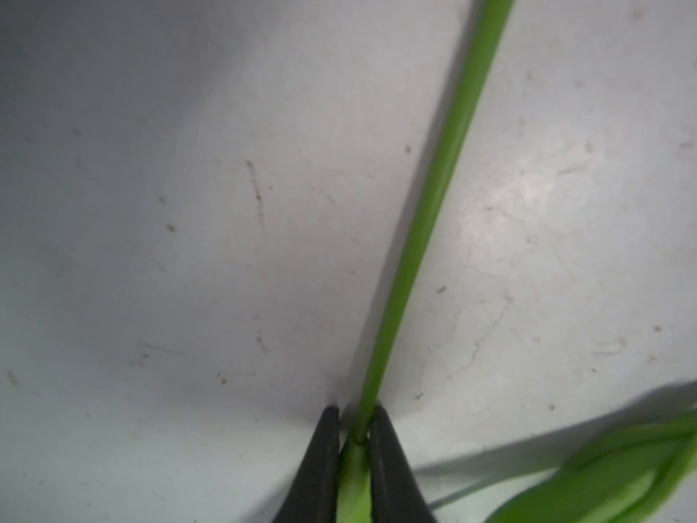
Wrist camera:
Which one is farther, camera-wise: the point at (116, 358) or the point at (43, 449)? The point at (43, 449)
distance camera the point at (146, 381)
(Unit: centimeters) 9.4 cm
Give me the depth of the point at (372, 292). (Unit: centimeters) 7.4 cm
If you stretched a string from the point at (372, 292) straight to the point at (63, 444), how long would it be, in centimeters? 12.9 cm
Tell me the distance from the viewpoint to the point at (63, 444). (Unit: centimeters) 11.1 cm
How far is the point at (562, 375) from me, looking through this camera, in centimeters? 8.2 cm
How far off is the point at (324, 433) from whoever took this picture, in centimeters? 8.1 cm
